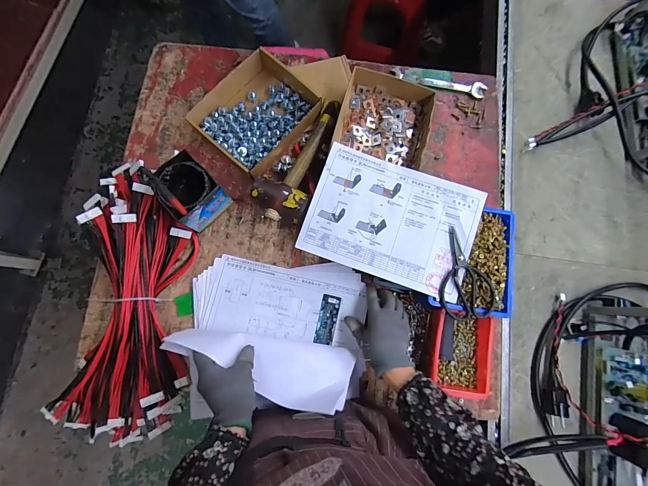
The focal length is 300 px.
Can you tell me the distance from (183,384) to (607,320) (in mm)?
814

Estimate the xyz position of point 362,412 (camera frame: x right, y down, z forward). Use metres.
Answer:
(0.059, 0.259, 0.453)

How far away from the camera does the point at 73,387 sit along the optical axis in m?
0.509

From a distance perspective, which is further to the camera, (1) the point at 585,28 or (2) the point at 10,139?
(2) the point at 10,139

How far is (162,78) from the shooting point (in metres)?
0.645

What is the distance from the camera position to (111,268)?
1.715 ft

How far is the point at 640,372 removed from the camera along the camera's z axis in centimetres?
54.0

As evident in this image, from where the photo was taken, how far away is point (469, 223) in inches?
20.96

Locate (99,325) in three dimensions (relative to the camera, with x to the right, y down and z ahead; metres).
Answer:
(-0.415, 0.152, 0.551)

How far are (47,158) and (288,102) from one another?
1.412 meters

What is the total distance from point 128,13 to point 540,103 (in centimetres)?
172.1

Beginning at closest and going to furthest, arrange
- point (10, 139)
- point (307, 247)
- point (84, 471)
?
point (307, 247)
point (10, 139)
point (84, 471)

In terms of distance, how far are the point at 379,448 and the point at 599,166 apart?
74.1 cm

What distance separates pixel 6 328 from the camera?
121.4 centimetres

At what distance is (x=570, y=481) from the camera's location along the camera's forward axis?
53.8cm

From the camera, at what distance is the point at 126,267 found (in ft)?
1.702

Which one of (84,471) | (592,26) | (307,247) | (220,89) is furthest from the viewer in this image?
(84,471)

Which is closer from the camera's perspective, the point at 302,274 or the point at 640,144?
the point at 302,274

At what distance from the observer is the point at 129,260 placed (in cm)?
52.1

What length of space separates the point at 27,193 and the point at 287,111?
1.438 m

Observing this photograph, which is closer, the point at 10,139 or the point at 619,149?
the point at 619,149

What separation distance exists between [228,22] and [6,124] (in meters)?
0.831

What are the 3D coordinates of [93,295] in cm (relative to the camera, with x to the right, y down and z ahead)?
(-43.2, 9.8, 55.9)
